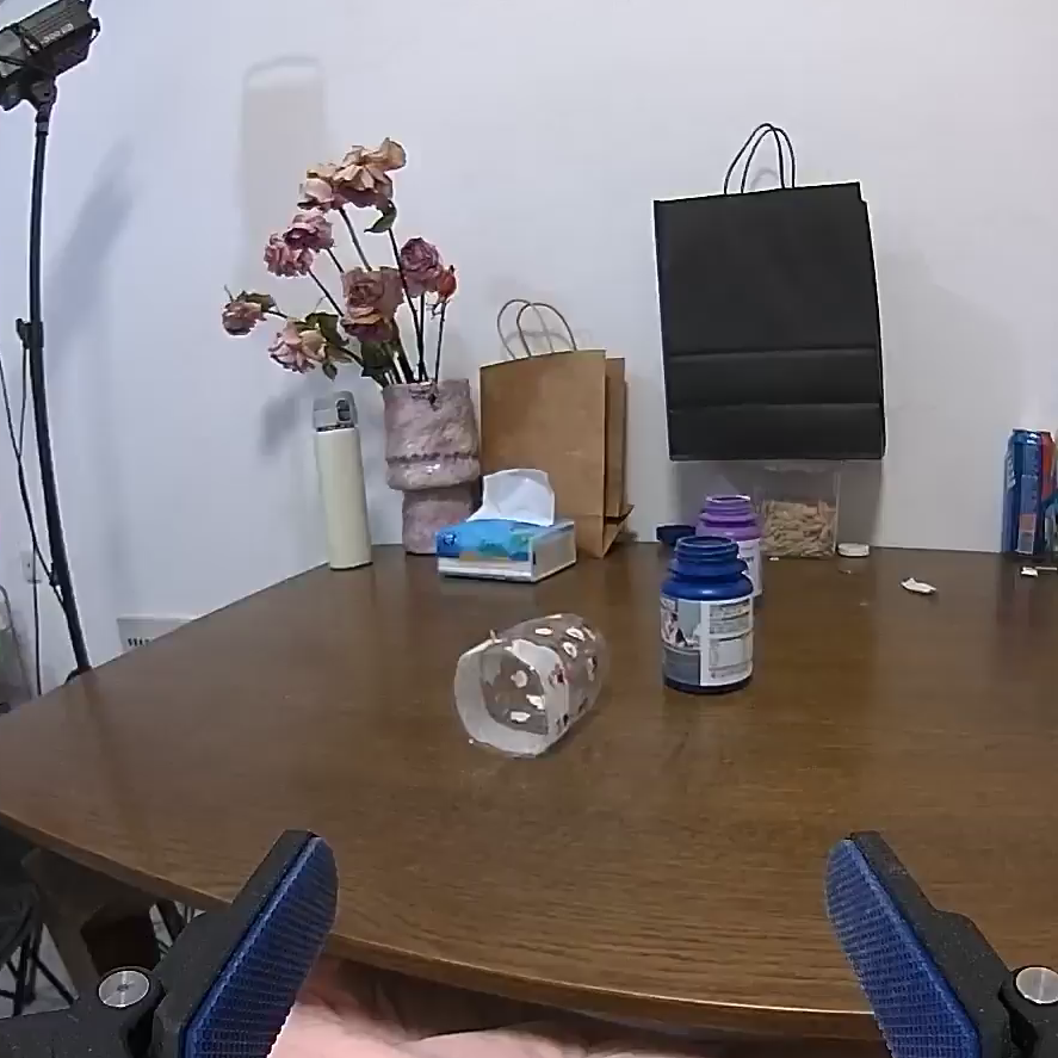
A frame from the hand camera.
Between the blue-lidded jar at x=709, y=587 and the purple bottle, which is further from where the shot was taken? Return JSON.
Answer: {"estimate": "purple bottle"}
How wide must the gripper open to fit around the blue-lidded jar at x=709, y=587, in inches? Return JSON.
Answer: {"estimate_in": 2}
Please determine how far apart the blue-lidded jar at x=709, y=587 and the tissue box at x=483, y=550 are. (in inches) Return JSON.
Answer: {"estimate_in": 15}
